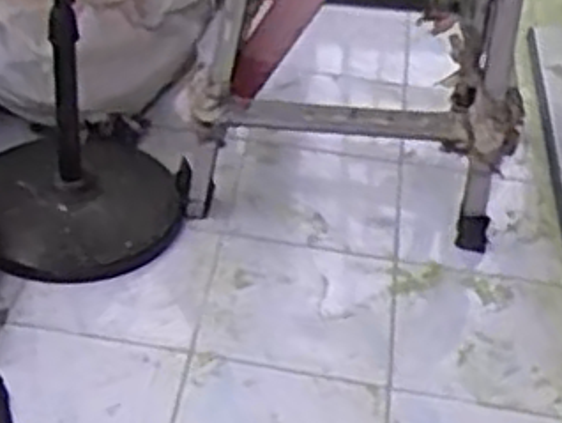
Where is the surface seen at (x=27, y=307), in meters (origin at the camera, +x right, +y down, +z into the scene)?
(-0.409, 0.154, 1.642)

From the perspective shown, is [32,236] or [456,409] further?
[32,236]

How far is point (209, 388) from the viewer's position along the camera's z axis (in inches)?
60.57

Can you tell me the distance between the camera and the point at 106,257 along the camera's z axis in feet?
5.772

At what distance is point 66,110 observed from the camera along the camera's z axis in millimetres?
1730

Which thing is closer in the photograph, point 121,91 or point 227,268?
point 227,268

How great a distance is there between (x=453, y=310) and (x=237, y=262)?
0.366m

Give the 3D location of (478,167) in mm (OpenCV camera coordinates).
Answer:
(323, -73, 1752)

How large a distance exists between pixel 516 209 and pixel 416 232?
25.8cm

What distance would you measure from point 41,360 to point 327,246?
55.0cm

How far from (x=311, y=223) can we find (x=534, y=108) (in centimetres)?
63.9

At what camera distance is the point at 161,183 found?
1893 millimetres

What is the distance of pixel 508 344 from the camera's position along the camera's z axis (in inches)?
65.66

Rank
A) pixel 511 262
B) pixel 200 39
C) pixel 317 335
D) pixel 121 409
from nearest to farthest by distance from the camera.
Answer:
pixel 121 409, pixel 317 335, pixel 511 262, pixel 200 39

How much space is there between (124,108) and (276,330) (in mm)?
633

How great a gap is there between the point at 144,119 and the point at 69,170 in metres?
0.328

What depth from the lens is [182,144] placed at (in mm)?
2138

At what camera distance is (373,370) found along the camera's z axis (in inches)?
62.25

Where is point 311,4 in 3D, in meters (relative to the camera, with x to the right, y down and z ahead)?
(0.049, -0.334, 1.683)

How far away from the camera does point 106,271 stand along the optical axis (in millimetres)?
1743

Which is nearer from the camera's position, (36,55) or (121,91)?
(36,55)

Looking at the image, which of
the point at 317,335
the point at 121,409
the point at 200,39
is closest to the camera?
the point at 121,409

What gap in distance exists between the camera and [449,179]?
2105 mm
